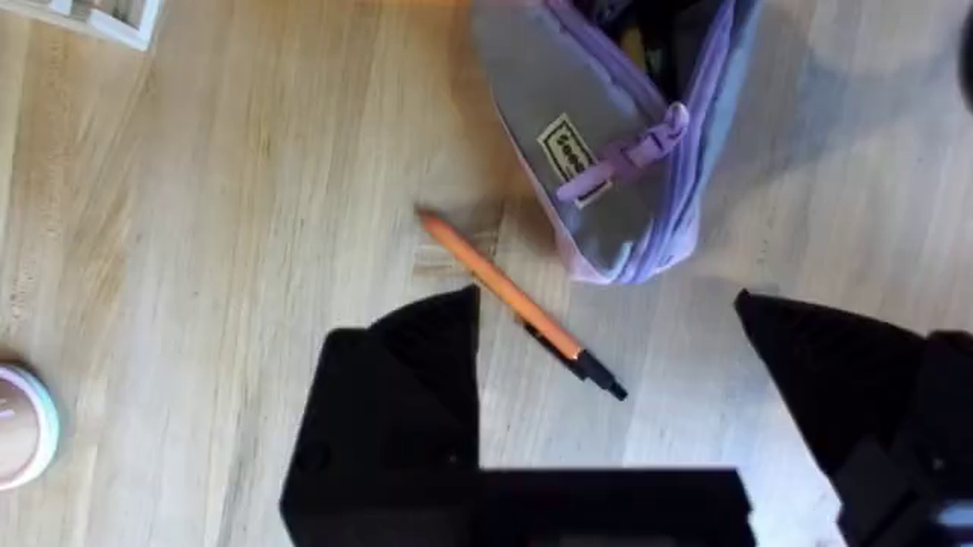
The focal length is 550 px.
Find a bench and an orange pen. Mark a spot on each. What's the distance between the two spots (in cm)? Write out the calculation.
Bench: pixel (181, 274), depth ≈ 34.3 cm
Orange pen: pixel (517, 304), depth ≈ 30.5 cm
Difference across the image ≈ 20.6 cm
Depth difference = 34.3 - 30.5 = 3.8 cm
Straight-line distance = √(difference across the image² + depth difference²) = √(20.6² + 3.8²) = 20.9 cm
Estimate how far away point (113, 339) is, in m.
0.35
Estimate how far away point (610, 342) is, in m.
0.31
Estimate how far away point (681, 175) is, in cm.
22.4
